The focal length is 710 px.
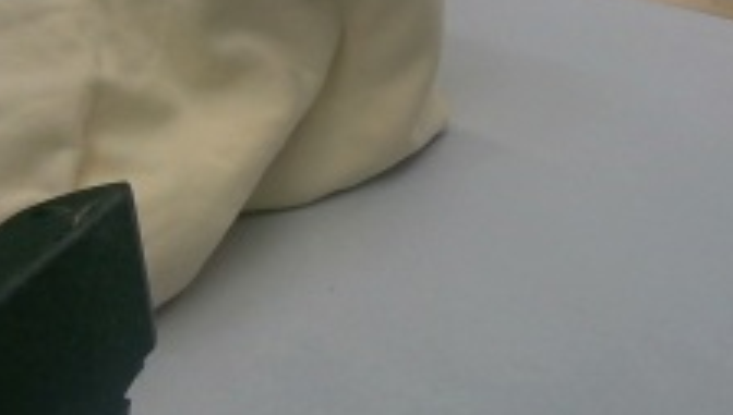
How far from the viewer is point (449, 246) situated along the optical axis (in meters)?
0.24

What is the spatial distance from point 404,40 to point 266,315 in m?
0.11

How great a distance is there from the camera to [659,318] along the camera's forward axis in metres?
0.21

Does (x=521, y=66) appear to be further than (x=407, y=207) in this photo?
Yes

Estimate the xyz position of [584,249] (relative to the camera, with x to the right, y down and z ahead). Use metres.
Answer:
(0.075, 0.015, 0.237)

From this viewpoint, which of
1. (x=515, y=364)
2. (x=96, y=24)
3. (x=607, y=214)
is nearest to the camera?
(x=515, y=364)

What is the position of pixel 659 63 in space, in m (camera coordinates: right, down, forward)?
(0.151, -0.074, 0.352)

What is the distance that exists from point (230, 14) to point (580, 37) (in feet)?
0.72

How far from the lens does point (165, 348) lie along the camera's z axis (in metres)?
0.21

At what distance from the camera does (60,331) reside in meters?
0.07

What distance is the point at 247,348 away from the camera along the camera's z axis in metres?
0.21

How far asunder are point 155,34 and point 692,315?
0.616 feet

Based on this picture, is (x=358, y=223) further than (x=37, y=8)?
Yes

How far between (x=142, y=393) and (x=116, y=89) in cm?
8.7

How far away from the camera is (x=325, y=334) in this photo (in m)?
0.21

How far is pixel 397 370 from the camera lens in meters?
0.20

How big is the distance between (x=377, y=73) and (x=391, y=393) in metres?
0.12

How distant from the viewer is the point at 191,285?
0.23 metres

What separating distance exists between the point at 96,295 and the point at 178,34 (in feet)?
0.55

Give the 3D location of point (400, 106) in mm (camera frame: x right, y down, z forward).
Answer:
(13, -37, 263)

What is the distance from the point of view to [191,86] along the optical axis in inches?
9.19

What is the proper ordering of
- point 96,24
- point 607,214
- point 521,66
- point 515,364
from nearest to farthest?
point 515,364
point 96,24
point 607,214
point 521,66

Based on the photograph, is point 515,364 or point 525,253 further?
point 525,253
